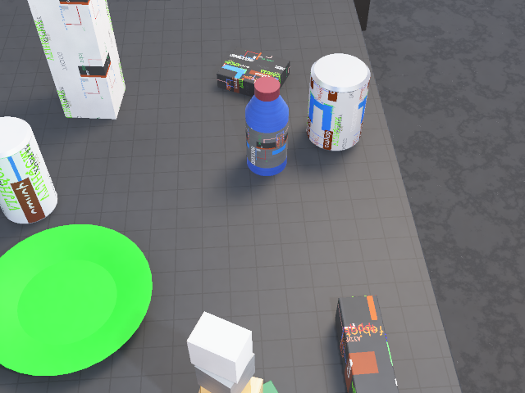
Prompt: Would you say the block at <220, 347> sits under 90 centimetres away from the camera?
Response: yes

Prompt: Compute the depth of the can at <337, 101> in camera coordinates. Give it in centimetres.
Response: 77.2 centimetres

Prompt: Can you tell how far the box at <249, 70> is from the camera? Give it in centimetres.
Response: 91.2 centimetres

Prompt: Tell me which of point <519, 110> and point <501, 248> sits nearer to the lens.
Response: point <501, 248>

